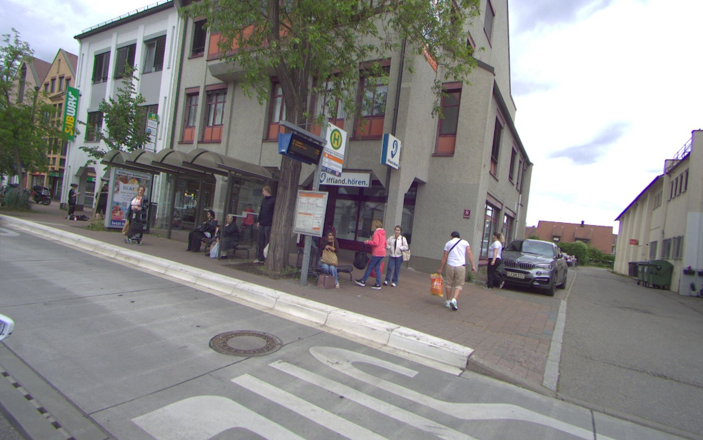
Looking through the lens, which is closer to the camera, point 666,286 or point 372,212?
point 372,212

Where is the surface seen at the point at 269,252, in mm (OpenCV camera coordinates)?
(-2036, 538, 8798)

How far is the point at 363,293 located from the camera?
25.3 ft

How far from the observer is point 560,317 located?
792 centimetres

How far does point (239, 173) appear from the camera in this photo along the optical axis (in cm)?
949

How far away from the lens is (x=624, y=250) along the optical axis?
3804 cm

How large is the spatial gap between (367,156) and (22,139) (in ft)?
54.9

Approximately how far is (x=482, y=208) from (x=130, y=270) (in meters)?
11.5

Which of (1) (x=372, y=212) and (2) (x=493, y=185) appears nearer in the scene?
(2) (x=493, y=185)

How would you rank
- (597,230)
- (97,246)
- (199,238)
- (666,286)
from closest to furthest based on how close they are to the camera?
1. (97,246)
2. (199,238)
3. (666,286)
4. (597,230)

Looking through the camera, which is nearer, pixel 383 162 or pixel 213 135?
pixel 383 162

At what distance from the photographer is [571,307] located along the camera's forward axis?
9.38 meters

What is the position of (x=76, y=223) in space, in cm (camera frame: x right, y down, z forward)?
(-1131, -24, 1479)

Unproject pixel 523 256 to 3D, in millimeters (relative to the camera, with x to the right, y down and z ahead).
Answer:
(5405, 806, 11478)

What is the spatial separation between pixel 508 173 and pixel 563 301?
8.92 m

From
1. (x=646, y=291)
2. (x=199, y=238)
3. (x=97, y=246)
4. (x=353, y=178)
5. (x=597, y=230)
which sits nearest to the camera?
(x=97, y=246)

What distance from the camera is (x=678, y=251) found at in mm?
17814

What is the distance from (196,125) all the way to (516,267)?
14.1 m

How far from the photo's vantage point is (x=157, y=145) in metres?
17.4

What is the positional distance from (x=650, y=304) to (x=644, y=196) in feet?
71.0

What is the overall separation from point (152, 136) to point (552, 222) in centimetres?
8148

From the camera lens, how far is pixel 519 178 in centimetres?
2172

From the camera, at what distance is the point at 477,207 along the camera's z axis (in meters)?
11.8
